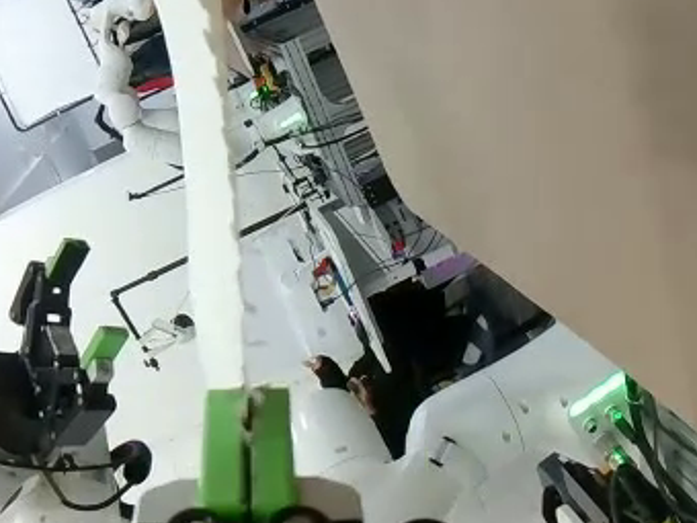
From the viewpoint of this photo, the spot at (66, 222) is 3.89 metres away.
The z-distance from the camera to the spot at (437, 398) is 0.82 metres.
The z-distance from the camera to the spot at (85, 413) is 0.53 metres.
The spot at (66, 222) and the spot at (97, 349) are 3.68 metres apart.
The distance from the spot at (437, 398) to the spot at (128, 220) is 3.42 metres.
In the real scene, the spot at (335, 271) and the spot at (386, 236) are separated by 0.24 metres, point to point.
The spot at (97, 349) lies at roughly 0.49 metres from the camera.
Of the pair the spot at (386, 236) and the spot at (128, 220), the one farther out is the spot at (128, 220).
